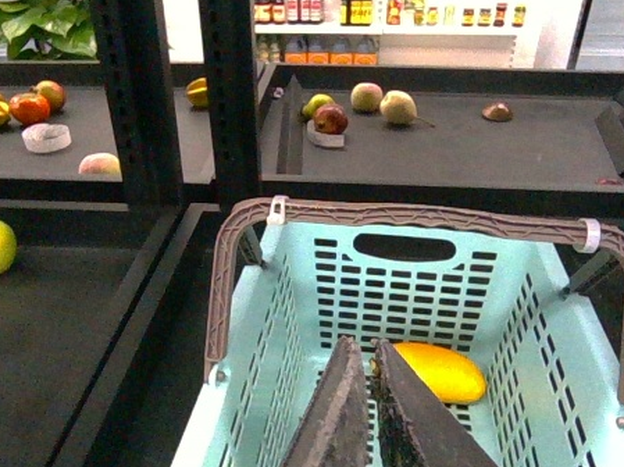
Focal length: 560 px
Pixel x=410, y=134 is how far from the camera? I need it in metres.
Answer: It's roughly 1.342 metres from the lens.
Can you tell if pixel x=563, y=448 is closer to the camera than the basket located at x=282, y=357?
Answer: Yes
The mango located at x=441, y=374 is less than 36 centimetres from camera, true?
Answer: No
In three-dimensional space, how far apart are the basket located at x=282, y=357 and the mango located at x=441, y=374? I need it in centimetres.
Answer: That's roughly 17.2 centimetres.
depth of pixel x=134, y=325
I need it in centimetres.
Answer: 64.0 centimetres.
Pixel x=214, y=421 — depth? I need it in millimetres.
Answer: Around 369 millimetres.
